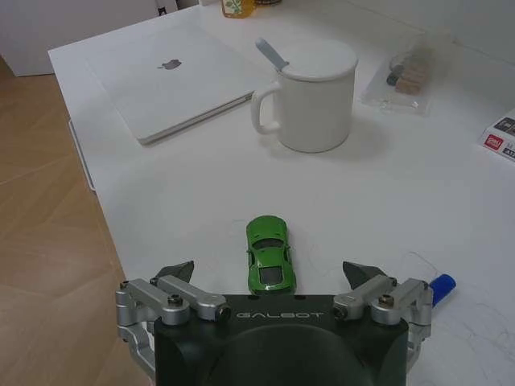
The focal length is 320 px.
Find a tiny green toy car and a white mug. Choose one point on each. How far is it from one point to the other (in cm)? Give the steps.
Tiny green toy car: at (267, 252), depth ≈ 26.3 cm
White mug: at (311, 96), depth ≈ 31.7 cm
Gap across the image ≈ 15.5 cm
Depth gap = 31.7 - 26.3 = 5.4 cm
Total distance = √(gap across the image² + depth gap²) = √(15.5² + 5.4²) = 16.4 cm
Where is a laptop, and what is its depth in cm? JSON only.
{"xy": [173, 75], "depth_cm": 49.6}
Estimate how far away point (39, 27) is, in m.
2.038
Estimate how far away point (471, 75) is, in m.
0.443
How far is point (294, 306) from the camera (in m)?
0.134
